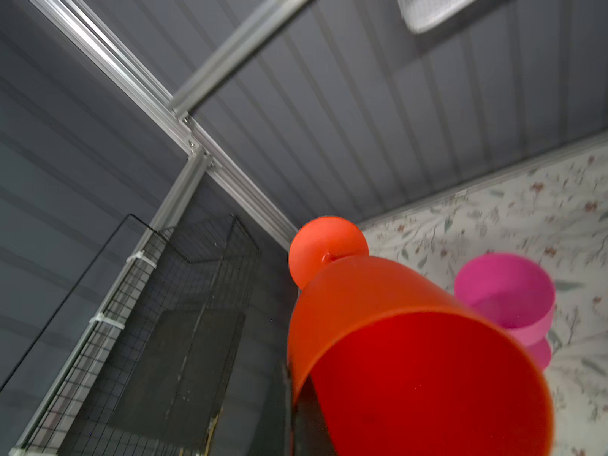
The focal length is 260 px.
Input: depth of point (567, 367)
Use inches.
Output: 13
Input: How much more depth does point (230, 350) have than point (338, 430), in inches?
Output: 7
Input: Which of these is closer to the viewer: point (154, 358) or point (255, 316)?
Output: point (154, 358)
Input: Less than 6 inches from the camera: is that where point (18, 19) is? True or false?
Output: False
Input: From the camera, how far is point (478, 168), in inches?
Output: 22
